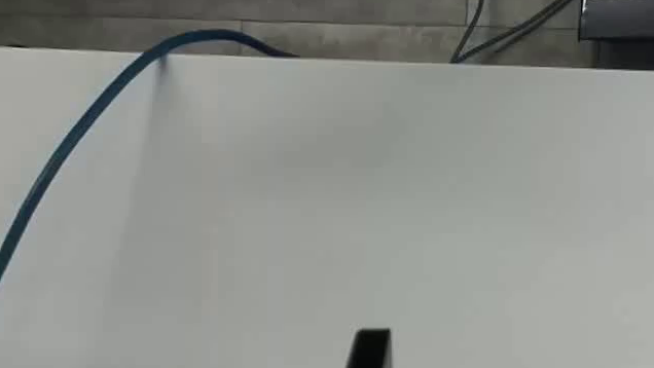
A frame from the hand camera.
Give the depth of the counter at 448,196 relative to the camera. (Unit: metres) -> Around 0.538 metres
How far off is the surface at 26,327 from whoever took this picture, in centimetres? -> Around 68.9 centimetres
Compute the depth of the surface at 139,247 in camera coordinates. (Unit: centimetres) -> Around 64.2 centimetres
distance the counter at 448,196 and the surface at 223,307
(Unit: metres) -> Around 0.203 metres
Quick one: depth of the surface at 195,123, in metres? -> Around 0.624 metres
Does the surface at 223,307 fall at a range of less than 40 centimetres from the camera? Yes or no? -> No
